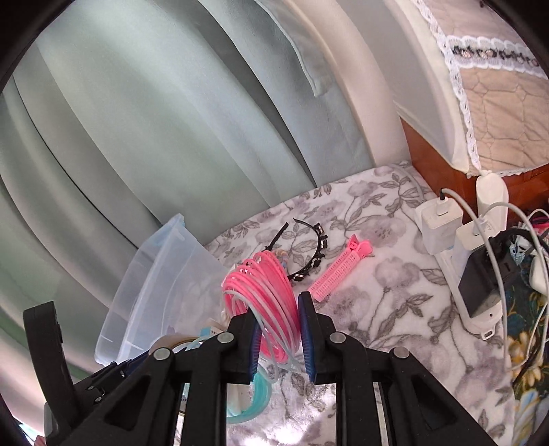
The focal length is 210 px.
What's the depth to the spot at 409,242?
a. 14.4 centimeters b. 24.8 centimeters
b
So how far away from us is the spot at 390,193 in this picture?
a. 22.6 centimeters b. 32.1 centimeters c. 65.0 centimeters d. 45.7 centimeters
b
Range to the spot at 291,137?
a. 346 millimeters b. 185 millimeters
a
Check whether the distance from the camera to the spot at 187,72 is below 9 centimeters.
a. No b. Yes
a
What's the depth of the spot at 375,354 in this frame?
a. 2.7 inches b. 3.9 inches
a
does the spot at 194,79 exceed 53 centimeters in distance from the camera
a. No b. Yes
a
